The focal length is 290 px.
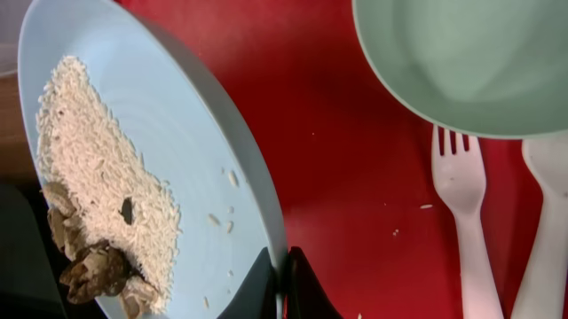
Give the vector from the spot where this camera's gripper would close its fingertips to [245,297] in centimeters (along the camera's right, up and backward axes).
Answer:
(-0.7, 0.4, 3.3)

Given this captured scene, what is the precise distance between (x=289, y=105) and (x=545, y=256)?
0.542 ft

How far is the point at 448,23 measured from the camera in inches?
5.83

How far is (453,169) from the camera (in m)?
0.159

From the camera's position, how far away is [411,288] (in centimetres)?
18.9

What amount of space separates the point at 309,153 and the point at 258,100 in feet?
0.161

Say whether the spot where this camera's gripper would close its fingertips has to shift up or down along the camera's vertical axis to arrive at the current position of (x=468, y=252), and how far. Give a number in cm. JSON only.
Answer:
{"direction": "down", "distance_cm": 2.0}

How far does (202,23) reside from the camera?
0.193m

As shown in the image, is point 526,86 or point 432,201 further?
point 432,201

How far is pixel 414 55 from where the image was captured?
156 millimetres

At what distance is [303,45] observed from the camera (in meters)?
0.175

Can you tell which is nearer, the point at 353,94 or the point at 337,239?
the point at 353,94

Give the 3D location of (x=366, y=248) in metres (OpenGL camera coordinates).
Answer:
(0.055, -0.059, -0.193)

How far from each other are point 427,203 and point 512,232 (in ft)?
0.153

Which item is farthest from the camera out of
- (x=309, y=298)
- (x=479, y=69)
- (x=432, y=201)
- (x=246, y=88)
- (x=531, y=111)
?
(x=246, y=88)

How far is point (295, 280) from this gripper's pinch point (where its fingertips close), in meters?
0.027

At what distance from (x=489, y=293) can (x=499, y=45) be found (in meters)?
0.139

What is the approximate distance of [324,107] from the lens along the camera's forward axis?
0.180 m

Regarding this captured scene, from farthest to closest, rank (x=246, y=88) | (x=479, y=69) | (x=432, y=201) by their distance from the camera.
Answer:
(x=246, y=88) > (x=432, y=201) > (x=479, y=69)

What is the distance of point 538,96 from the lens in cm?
13.3

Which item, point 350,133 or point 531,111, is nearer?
point 531,111

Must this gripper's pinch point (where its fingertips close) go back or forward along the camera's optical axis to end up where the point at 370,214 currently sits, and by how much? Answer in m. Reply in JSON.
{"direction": "forward", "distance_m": 0.091}

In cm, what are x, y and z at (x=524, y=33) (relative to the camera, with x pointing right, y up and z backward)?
(11.7, 6.2, -13.9)

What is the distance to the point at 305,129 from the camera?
187 millimetres

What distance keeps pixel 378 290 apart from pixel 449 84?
139 millimetres

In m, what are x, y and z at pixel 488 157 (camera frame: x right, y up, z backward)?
(0.112, 0.002, -0.156)
